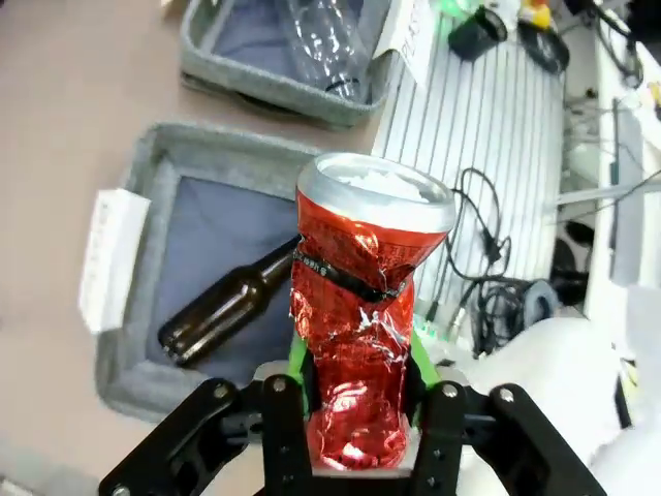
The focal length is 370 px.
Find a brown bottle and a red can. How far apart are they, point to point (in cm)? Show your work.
Brown bottle: at (222, 311), depth: about 35.2 cm
Red can: at (362, 311), depth: about 11.9 cm
Gap across the image: about 12.1 cm
Depth gap = 35.2 - 11.9 = 23.3 cm
Distance = sqrt(gap across the image^2 + depth gap^2) = sqrt(12.1^2 + 23.3^2) = 26.3 cm
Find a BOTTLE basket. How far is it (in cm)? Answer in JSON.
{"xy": [135, 176], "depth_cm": 30.3}
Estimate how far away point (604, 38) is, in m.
0.685
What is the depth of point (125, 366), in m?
0.348
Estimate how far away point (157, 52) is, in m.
0.374
